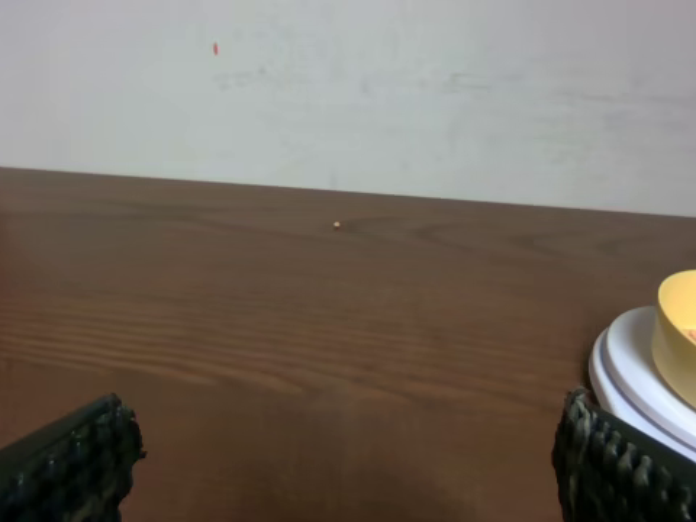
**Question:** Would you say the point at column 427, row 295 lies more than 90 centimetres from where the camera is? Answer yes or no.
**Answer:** No

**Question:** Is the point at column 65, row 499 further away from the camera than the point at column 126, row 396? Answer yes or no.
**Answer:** No

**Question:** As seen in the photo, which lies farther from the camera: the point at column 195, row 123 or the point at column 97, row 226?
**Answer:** I'd go with the point at column 195, row 123.

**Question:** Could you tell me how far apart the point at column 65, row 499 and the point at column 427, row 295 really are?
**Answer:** My estimate is 36.3 centimetres.

